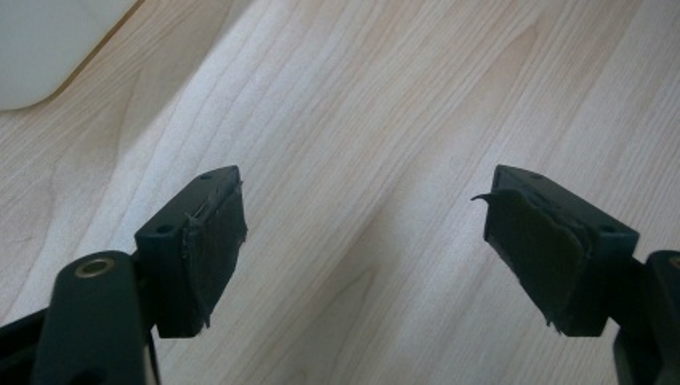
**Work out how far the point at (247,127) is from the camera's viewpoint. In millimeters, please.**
About 153 mm.

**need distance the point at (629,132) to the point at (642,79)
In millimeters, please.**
About 29 mm apart.

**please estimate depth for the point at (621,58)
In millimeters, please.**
That's 171 mm.

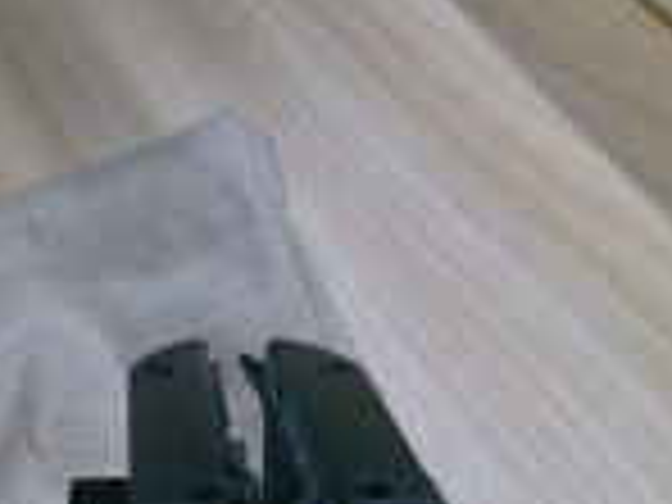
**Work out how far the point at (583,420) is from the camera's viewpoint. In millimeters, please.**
About 193 mm.

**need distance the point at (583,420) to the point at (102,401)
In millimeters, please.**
About 89 mm apart.

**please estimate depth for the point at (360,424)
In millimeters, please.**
That's 74 mm.

